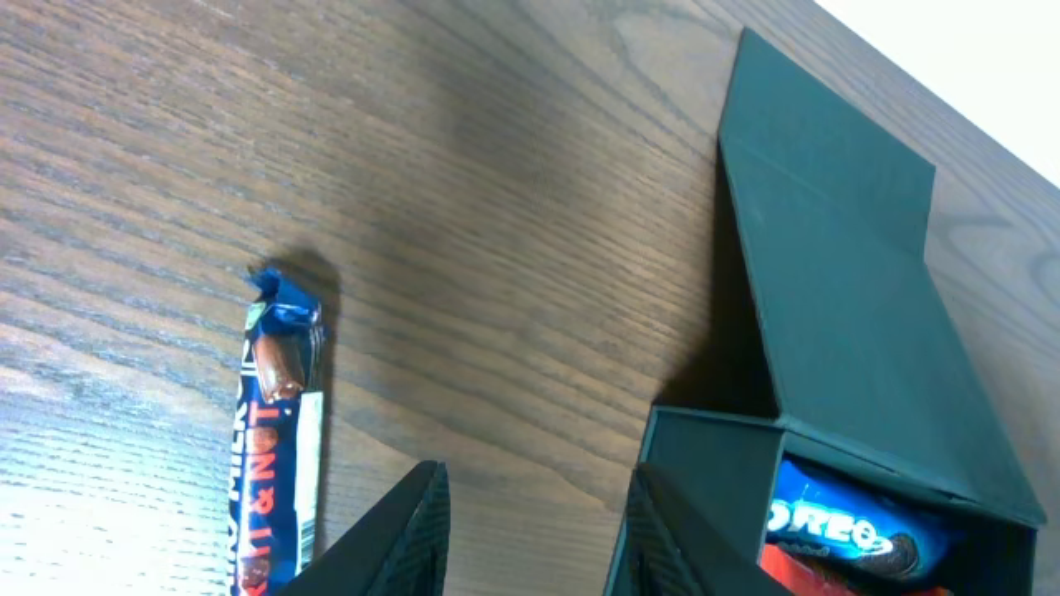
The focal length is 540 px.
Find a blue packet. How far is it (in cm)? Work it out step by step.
Position in the image: (274, 471)
Endpoints: (234, 430), (319, 436)
Span in pixels = sqrt((319 - 234)^2 + (436 - 430)^2) = 85 px
Actual span ≈ 2.8 cm
Distance from the camera = focal length * actual span / span in pixels = 540 * 2.8 / 85 = 17.8 cm
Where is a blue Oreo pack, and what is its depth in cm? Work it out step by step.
Position in the image: (833, 522)
Endpoints: (845, 562), (868, 494)
Span in pixels = sqrt((868 - 845)^2 + (562 - 494)^2) = 72 px
Actual span ≈ 3.6 cm
Distance from the camera = focal length * actual span / span in pixels = 540 * 3.6 / 72 = 27.0 cm
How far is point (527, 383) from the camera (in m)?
0.253
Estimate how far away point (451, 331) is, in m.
0.240
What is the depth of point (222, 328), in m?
0.203
